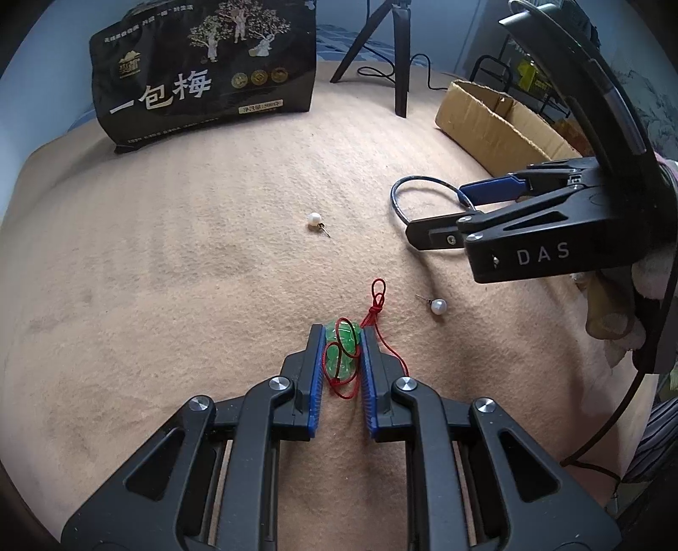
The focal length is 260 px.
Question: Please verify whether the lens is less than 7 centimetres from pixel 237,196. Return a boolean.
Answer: false

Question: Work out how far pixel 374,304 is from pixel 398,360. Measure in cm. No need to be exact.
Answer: 4 centimetres

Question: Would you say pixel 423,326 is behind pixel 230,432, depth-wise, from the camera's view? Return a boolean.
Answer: true

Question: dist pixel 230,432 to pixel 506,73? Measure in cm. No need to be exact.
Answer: 216 centimetres

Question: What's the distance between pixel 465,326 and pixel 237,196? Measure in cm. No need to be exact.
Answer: 17 centimetres

